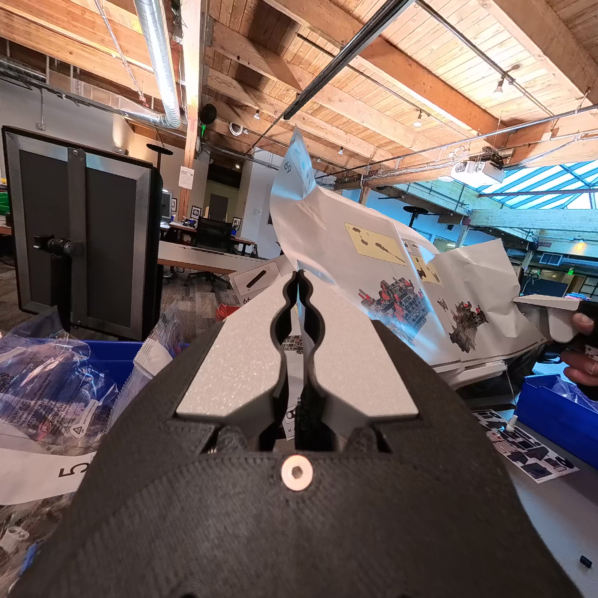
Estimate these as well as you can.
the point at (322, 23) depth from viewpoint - 267.1 centimetres.
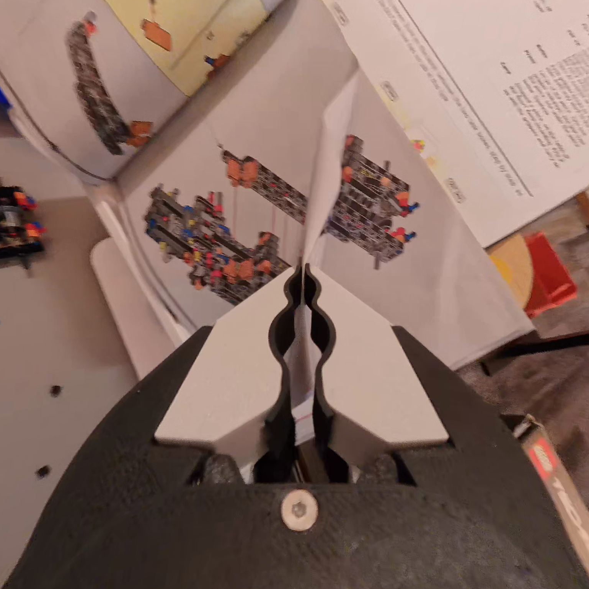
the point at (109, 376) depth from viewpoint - 35.6 centimetres.
